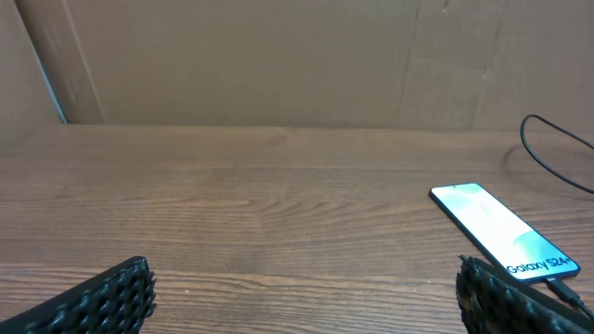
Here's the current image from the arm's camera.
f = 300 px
Which way to the phone at <510, 242> from the tool tip, left or right?
Right.
